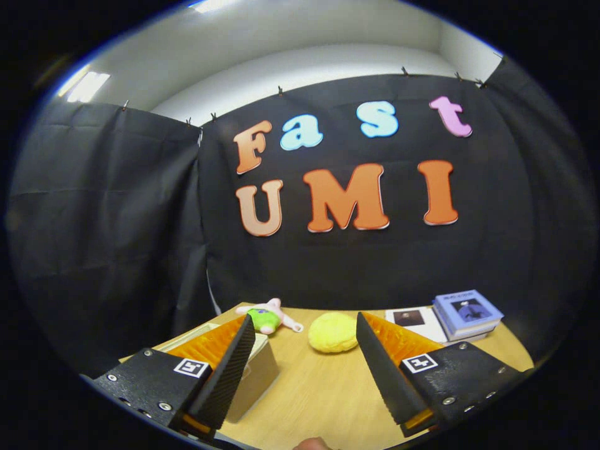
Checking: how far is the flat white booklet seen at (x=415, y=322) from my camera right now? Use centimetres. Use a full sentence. The z-distance from the camera to the flat white booklet seen at (x=415, y=322) is 51.4 cm.
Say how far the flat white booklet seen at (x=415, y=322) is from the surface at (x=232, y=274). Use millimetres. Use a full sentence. A string stretched from the flat white booklet seen at (x=415, y=322) to the surface at (x=232, y=274) would measure 1024 mm.
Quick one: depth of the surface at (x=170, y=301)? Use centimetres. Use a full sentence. Seen from the camera, the surface at (x=170, y=301) lies at a depth of 90.8 cm.
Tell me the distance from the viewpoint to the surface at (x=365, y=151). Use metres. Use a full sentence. The depth of the surface at (x=365, y=151) is 0.837 m.
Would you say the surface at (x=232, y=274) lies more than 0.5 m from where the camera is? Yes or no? Yes
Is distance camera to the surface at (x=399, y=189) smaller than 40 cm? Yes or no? No
